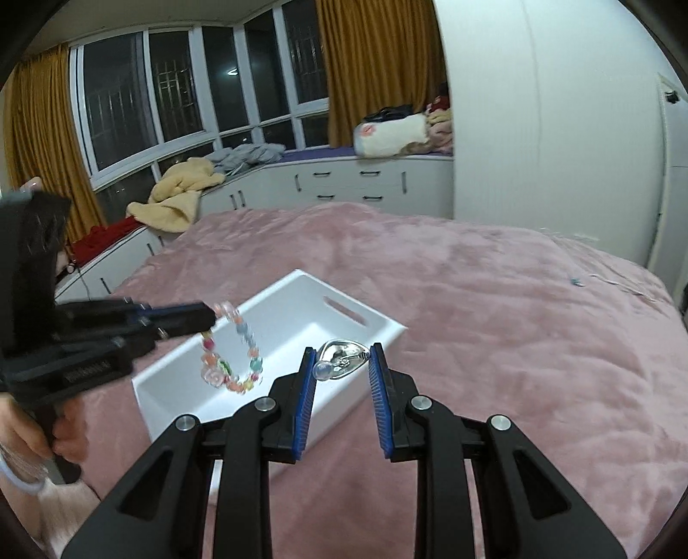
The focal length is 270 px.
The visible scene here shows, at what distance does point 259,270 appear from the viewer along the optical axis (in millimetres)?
507

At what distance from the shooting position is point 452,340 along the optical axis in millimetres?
371

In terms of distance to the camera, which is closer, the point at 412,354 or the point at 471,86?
the point at 412,354

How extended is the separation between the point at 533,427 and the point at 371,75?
2.181m

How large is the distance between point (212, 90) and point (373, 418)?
2.800 meters

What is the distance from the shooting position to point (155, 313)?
13.2cm

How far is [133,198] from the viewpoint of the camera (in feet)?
4.831

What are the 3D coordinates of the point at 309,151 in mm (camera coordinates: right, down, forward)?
(-302, -1163, 2060)

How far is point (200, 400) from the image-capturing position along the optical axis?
31.3 centimetres

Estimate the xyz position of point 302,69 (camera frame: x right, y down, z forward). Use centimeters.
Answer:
(-38.6, -197.8, 178.5)

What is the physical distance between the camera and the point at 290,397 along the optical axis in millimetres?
85

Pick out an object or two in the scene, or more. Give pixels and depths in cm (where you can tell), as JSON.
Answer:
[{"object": "white wardrobe", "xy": [538, 108], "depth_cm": 65.8}, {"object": "bracelet", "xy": [232, 361]}, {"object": "pink fuzzy blanket", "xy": [495, 310], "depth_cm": 39.7}, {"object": "clear bead", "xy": [342, 357]}, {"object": "plush toy", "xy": [391, 133], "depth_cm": 129.5}, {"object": "box", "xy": [370, 318], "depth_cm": 31.5}]

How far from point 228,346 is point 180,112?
2.416m

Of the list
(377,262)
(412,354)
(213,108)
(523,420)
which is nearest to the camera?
(523,420)

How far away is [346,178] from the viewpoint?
5.364ft

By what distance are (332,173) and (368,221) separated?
1.139 metres

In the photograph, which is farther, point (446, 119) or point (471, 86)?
point (446, 119)

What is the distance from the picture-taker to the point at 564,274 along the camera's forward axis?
0.409 metres
